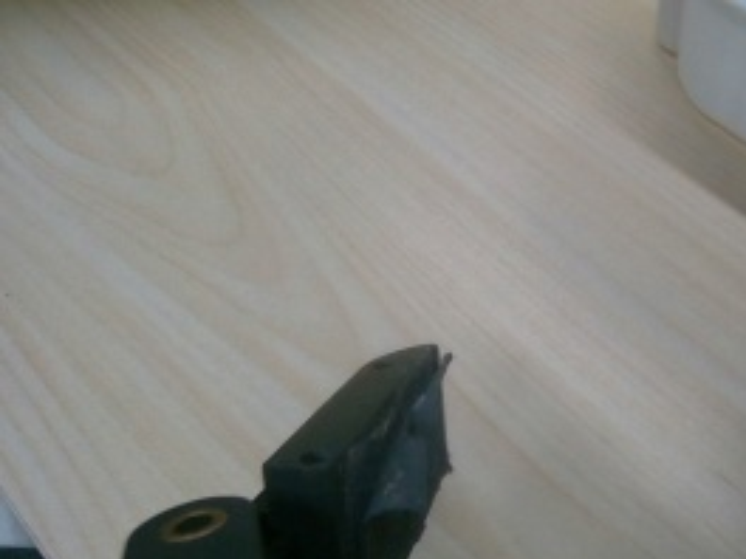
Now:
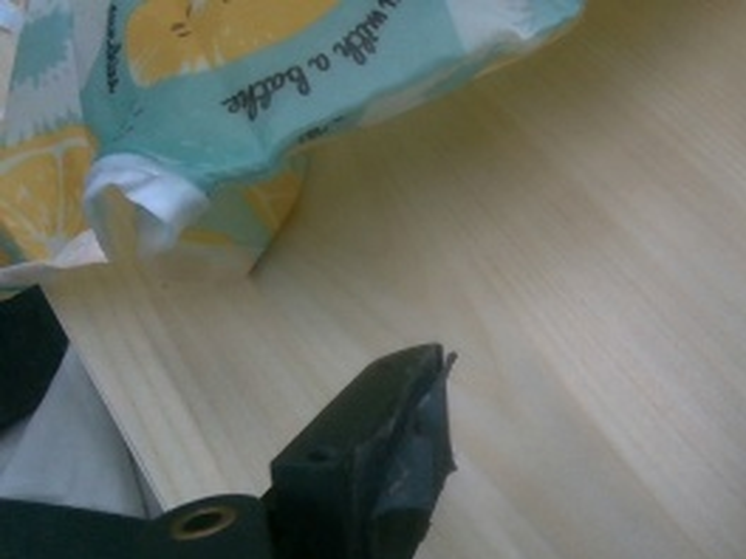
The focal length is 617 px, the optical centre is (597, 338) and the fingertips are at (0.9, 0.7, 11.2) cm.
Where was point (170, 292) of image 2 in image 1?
[13, 300]
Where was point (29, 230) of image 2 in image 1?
out of view
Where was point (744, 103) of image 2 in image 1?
[588, 65]
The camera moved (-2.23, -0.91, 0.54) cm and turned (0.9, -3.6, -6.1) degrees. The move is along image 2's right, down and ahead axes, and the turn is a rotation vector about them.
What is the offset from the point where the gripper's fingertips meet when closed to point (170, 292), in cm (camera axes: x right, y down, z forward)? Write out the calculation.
Same point in image 1: (13, 300)
Lens distortion: small
With the camera's turn undone = (13, 300) rotated by (-0.9, 3.6, 6.1) degrees = (89, 255)
Parallax in x = 89 - 170 = -81 px
Pixels from centre = 89 - 597 = -508 px
Depth = (focal length * move right - pixels from centre * move ahead) / parallax = (617 * (-2.23) - (-508) * 0.54) / (-81) = (-1375.91 - (-274.32)) / (-81) = -1101.59 / (-81) = 13.6 cm
Right of the camera = (x - centre x) * depth / focal length = (170 - 597) * 13.6 / 617 = -9.4 cm
Down from the camera = (y - centre y) * depth / focal length = (292 - 338) * 13.6 / 617 = -1.0 cm
From the fingertips = (right, down, depth) - fingertips = (-9.4, -1.0, 13.6) - (0.9, 0.7, 11.2) = (-10.3, -1.7, 2.4) cm
Would the fingertips close on that exact spot? no
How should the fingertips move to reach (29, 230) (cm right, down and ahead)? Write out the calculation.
Same point in image 1: out of view, so can't triangulate
Depth ≈ 11.9 cm
Right of the camera = (x - centre x) * depth / focal length = (29 - 597) * 11.9 / 617 = -11.0 cm
Down from the camera = (y - centre y) * depth / focal length = (230 - 338) * 11.9 / 617 = -2.1 cm
From the fingertips = (right, down, depth) - fingertips = (-11.0, -2.1, 11.9) - (0.9, 0.7, 11.2) = (-11.9, -2.8, 0.7) cm
Would the fingertips close on that exact spot? no
